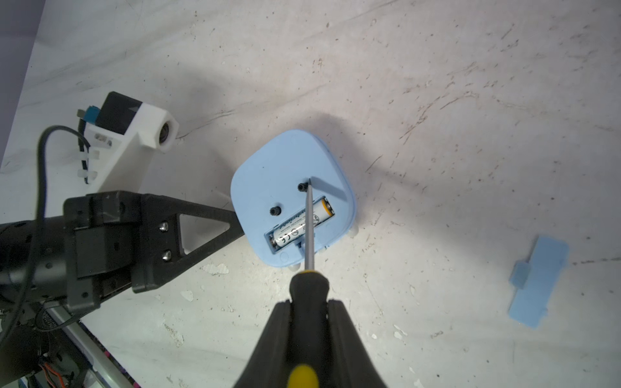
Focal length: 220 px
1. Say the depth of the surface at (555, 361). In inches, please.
Maybe 5.6 inches.
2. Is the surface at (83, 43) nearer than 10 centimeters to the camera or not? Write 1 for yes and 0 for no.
0
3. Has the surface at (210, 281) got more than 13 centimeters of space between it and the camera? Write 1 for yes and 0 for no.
1
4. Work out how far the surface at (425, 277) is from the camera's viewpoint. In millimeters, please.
Maybe 170 millimeters.
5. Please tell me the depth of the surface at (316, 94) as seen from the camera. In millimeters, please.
Estimated at 206 millimeters.
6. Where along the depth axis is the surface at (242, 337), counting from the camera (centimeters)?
21.8 centimeters.
